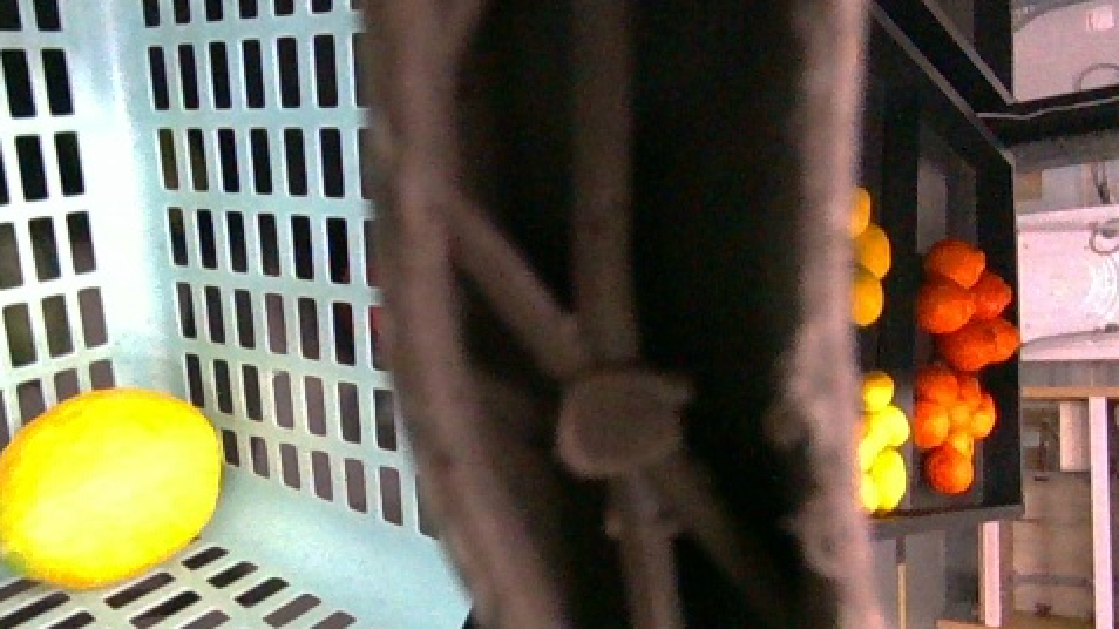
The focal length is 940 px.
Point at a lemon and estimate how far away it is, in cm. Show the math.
Location: (106, 484)
Edges: (104, 390), (104, 587)
Apparent size = 587 − 390 = 197 px
Physical size ≈ 6.5 cm
Distance from the camera = focal length × physical size / apparent size = 940 × 6.5 / 197 = 31.0 cm
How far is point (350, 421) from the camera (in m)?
0.307
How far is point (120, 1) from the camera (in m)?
0.305
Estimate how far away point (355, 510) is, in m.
0.315
